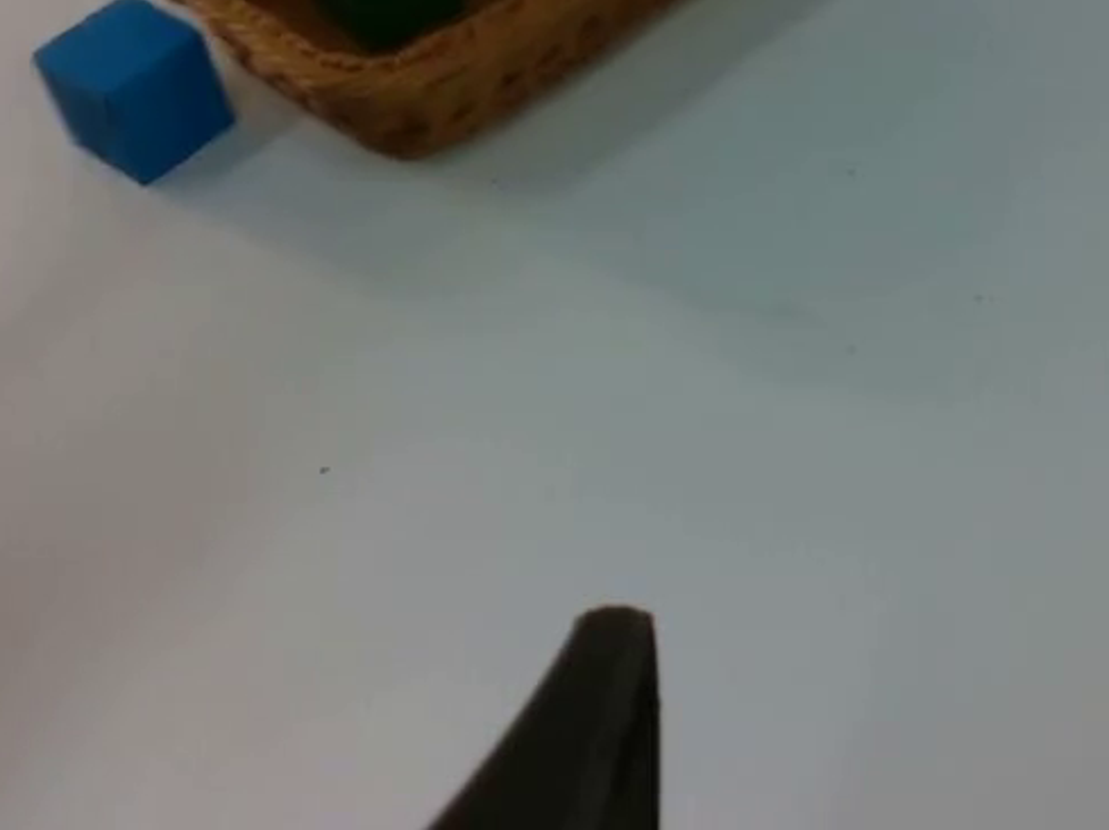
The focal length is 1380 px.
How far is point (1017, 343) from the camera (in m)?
0.501
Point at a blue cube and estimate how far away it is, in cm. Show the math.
Position in the image: (132, 80)
Edge pixels: (71, 131), (205, 45)
Size in pixels = √((205 − 71)² + (131 − 45)²) = 159 px
True size ≈ 6.8 cm
Depth = focal length × true size ÷ size in pixels = 1380 × 6.8 ÷ 159 = 59.0 cm
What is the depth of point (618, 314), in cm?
51.9
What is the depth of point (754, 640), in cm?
42.8
